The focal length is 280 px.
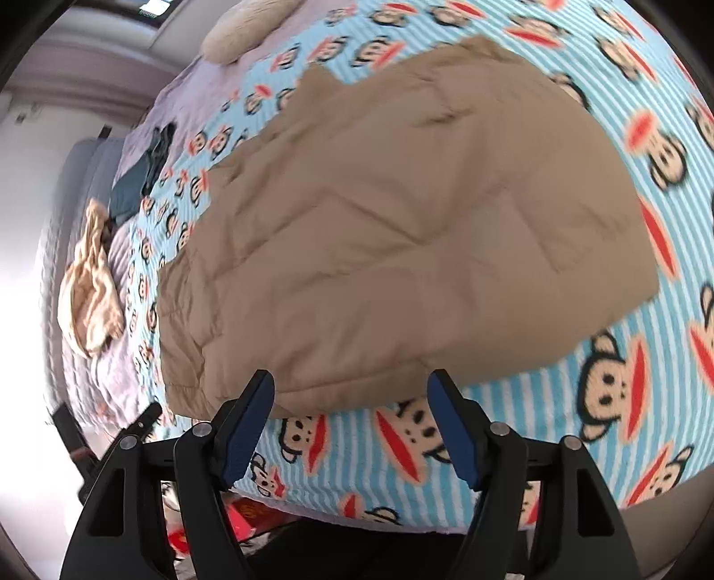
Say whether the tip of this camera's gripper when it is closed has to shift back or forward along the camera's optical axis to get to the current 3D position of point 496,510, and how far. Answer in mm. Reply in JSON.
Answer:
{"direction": "back", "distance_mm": 85}

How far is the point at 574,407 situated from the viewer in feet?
0.423

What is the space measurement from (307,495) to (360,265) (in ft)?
0.814

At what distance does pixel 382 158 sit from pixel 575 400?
224 mm

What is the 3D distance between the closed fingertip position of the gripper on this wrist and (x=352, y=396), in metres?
0.078

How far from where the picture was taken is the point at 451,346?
0.562 ft

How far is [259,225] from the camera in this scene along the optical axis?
229mm

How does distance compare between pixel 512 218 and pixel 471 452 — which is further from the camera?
pixel 512 218

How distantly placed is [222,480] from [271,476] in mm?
292

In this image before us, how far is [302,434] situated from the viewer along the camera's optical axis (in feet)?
0.879

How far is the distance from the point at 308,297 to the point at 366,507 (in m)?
0.200

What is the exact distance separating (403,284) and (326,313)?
60 millimetres

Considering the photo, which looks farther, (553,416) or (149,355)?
(149,355)

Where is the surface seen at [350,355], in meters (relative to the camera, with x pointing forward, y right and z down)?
(0.201, 0.001, 0.038)

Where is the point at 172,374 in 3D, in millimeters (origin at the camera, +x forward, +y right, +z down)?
(345, -269, 107)

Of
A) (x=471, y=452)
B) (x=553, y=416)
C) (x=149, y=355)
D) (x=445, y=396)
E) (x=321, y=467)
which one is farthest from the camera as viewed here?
(x=149, y=355)

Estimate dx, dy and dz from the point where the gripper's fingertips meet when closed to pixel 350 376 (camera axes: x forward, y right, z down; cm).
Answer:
(7.3, -0.1, 1.8)

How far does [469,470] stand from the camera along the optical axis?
0.220 feet

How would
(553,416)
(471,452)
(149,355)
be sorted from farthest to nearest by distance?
(149,355) > (553,416) > (471,452)

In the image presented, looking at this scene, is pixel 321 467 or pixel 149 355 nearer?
pixel 321 467

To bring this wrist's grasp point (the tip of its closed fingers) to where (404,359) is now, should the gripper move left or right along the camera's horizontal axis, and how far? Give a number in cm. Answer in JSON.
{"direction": "right", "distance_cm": 3.7}

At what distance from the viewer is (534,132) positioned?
14.2cm

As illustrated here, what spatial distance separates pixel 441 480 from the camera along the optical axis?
17.3 centimetres

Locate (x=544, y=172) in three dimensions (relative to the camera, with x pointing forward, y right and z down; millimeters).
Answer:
(141, 139, -93)

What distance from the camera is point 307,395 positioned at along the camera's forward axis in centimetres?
22.3

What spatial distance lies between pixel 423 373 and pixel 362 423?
0.085m

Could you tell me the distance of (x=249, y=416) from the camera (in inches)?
3.49
